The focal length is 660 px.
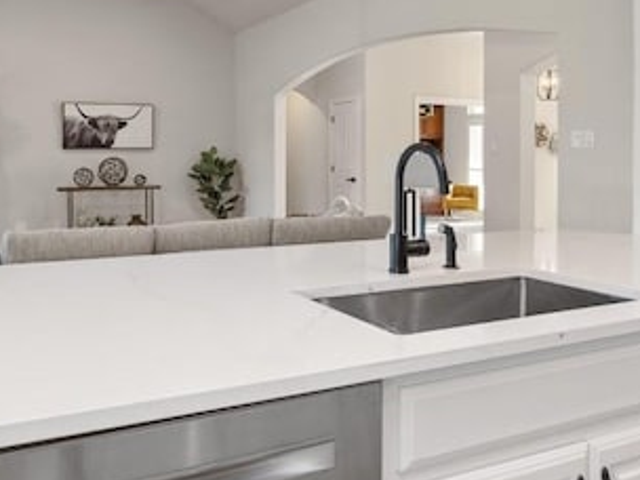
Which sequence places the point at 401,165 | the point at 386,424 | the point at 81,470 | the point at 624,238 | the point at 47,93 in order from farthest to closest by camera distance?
the point at 47,93 → the point at 624,238 → the point at 401,165 → the point at 386,424 → the point at 81,470

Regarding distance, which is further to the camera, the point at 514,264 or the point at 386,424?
the point at 514,264

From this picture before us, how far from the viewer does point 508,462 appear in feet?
4.11

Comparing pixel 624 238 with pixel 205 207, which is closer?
pixel 624 238

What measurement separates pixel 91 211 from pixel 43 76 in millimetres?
1618

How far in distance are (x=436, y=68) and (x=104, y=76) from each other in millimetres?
4127

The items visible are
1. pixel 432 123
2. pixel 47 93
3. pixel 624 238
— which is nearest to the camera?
pixel 624 238

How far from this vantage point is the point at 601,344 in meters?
1.35

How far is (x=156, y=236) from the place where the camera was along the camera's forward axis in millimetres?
2957

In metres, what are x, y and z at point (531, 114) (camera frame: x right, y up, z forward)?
(1.77, 1.08, 5.71)

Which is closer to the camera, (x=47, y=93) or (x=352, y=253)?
(x=352, y=253)

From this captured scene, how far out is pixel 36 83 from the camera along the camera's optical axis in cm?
697

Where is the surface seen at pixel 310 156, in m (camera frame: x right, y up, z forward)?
(-0.15, 1.17, 9.12)

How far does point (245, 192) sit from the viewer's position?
8004 millimetres

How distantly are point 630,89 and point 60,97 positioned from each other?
5.77 m

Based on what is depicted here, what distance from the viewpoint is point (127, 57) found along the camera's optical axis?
24.4ft

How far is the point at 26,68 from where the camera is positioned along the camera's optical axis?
6.89 m

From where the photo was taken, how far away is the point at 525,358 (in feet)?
4.08

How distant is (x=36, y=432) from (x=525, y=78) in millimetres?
5472

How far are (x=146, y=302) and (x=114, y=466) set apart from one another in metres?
0.57

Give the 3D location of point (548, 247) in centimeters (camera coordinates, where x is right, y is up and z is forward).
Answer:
(76, -1, 234)

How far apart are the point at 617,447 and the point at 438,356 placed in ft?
1.71

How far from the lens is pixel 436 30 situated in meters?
5.11
